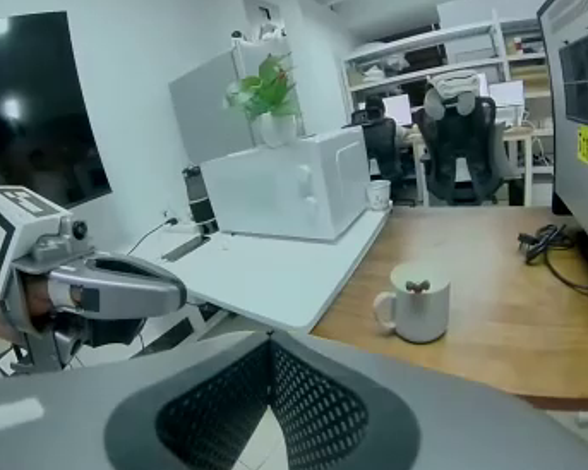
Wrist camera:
Guess how far the surface at <74, 155> is from the lens. Answer in feet. Leave out the unit. 2.2
How far away from the viewer does the surface at <314, 60> sit in feet? Leave out the unit. 8.0
What depth would a depth sensor at the camera report for the dark-handled spoon at pixel <417, 287> in feet? Leave out the unit. 1.0
I need to know which is nearer the camera, the surface at <338, 18> or the surface at <177, 98>. surface at <177, 98>
Okay, the surface at <210, 174> versus the surface at <203, 136>: which one's closer to the camera? surface at <210, 174>
what is distance of the surface at <458, 131> to the camera
Answer in feet. Leave out the unit. 4.7
Distance between the dark-handled spoon at pixel <417, 287> and the surface at <338, 18> please
Answer in feet. Leave out the unit. 14.2
